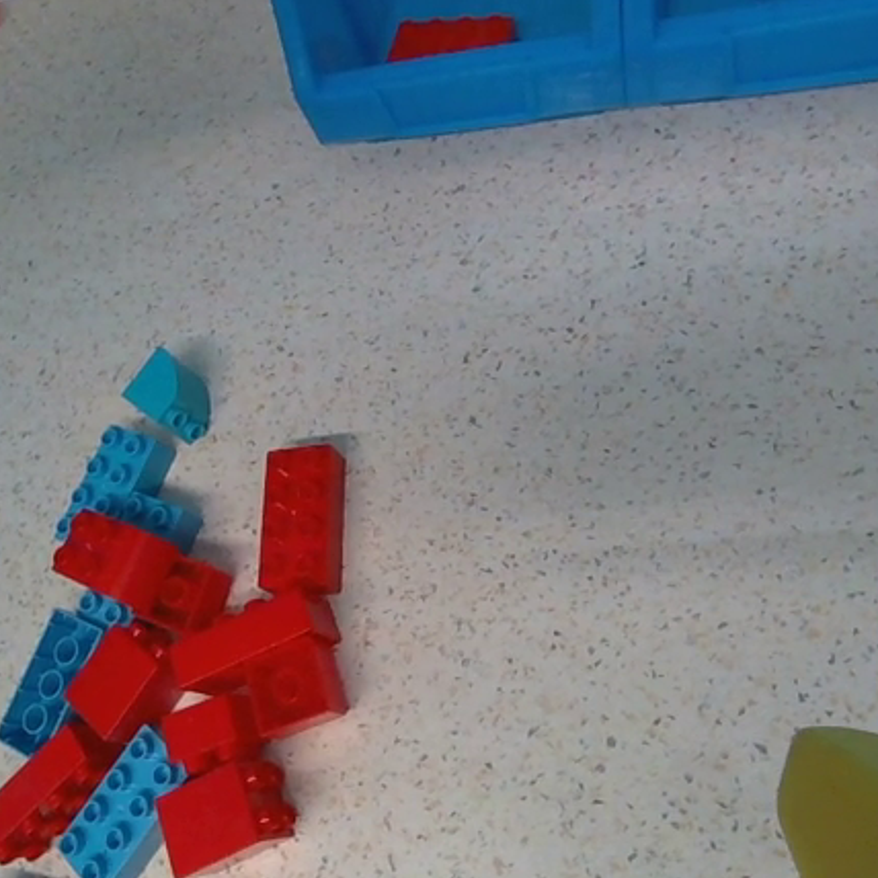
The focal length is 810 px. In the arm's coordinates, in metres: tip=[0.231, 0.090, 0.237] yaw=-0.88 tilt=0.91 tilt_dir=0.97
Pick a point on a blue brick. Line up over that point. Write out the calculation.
Blue brick: at (109, 844)
Going straight down, the gripper lands at: (594, 797)
Offset right in the image ≈ -0.192 m
Offset up in the image ≈ -0.017 m
Image right, in the arm's axes = (cos(yaw), sin(yaw)) = (cos(-0.88), sin(-0.88)) = (0.637, -0.771)
Image up, in the arm's axes = (-sin(yaw), cos(yaw)) = (0.771, 0.637)
Move = offset right · image right + offset up · image up = -0.192 · (0.637, -0.771) + (-0.017) · (0.771, 0.637) = (-0.135, 0.137) m
New position = tip + move = (0.231, 0.090) + (-0.135, 0.137) = (0.096, 0.227) m
Distance to move = √((-0.135)² + 0.137²) = 0.192 m
Already lined up (within 0.02 m)? 0.192 ≥ 0.02, so no
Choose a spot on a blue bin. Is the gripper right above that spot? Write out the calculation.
Blue bin: at (606, 37)
Going straight down, the gripper lands at: (594, 797)
Offset right in the image ≈ 0.044 m
Offset up in the image ≈ 0.290 m
Image right, in the arm's axes = (cos(yaw), sin(yaw)) = (cos(-0.88), sin(-0.88)) = (0.637, -0.771)
Image up, in the arm's axes = (-sin(yaw), cos(yaw)) = (0.771, 0.637)
Move = offset right · image right + offset up · image up = 0.044 · (0.637, -0.771) + 0.290 · (0.771, 0.637) = (0.252, 0.151) m
New position = tip + move = (0.231, 0.090) + (0.252, 0.151) = (0.483, 0.241) m
Distance to move = √(0.252² + 0.151²) = 0.294 m
Lined up (within 0.02 m)? 0.294 ≥ 0.02, so no
